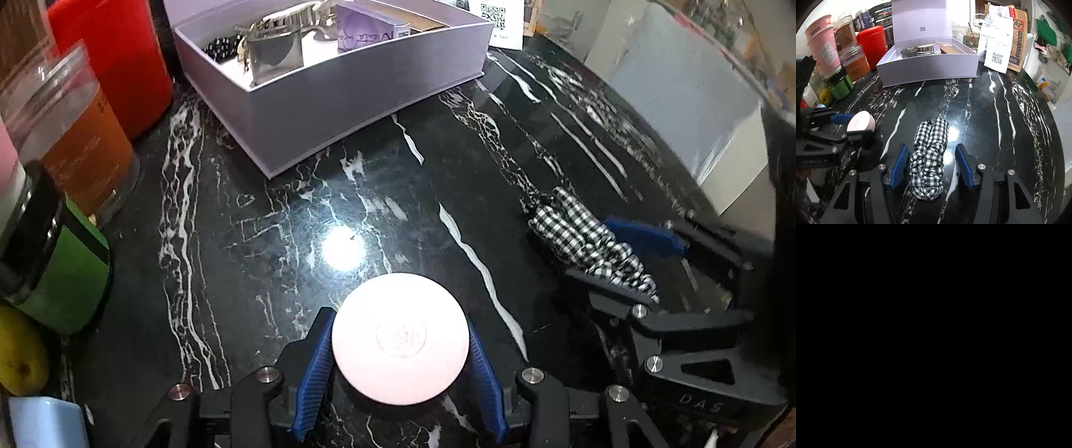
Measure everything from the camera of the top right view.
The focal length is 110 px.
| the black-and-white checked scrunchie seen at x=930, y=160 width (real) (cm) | 3.5 |
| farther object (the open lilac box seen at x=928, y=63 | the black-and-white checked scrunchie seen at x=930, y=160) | open lilac box |
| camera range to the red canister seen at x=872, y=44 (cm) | 23.7 |
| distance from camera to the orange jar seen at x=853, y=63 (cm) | 21.0 |
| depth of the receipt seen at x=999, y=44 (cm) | 21.1 |
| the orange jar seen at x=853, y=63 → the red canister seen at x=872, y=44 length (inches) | 3.5 |
